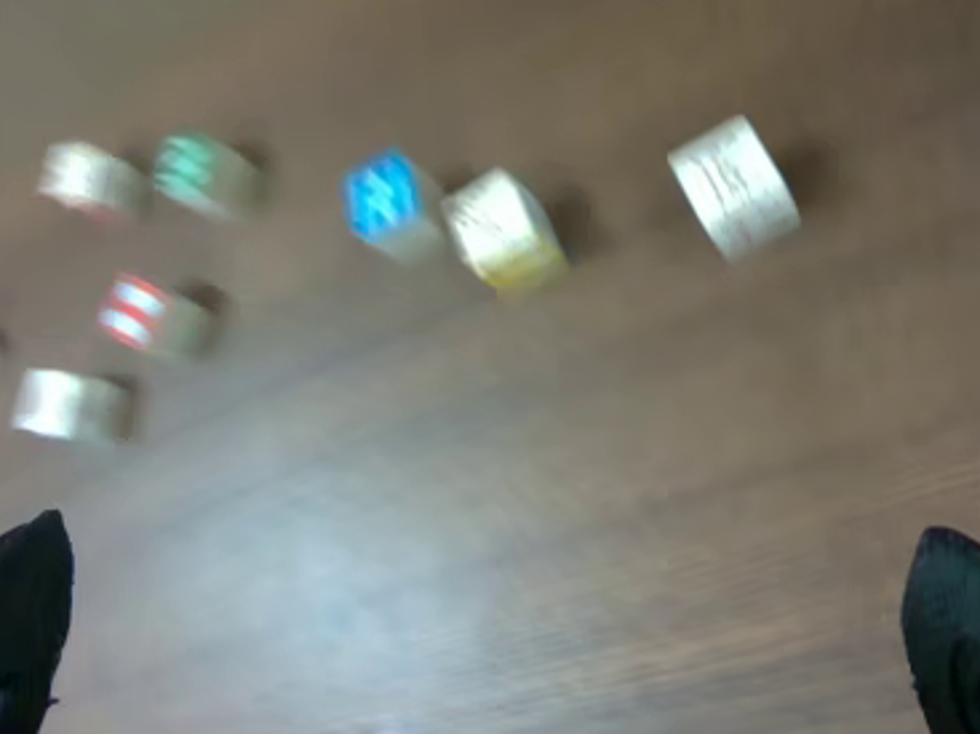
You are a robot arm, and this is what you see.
Would a 6 inches advance of the TCP along its approach vector fall short of the white cube located at <724, 169>? Return JSON. -> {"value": true}
Would you say the white cube located at <724, 169> is left or right of the gripper? Return JSON. -> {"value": "right"}
